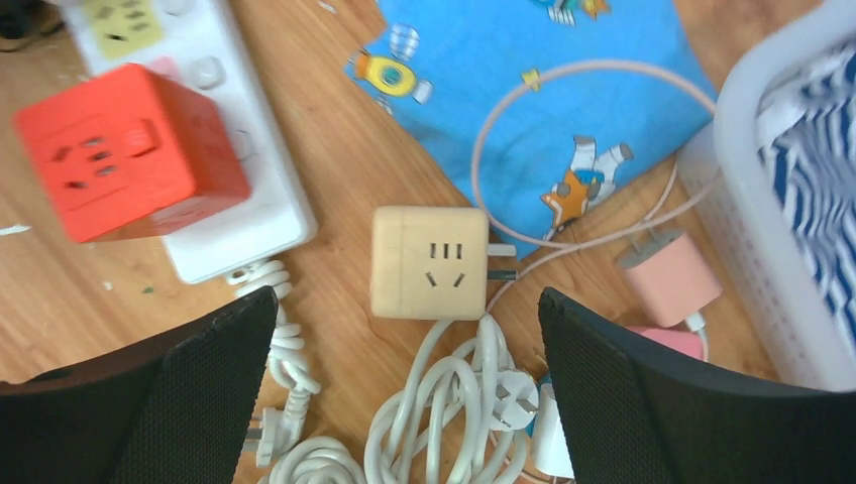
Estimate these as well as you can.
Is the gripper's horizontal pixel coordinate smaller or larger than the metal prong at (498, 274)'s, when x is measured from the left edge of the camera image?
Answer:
smaller
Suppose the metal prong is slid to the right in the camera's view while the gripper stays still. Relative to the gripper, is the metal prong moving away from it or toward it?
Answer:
away from it
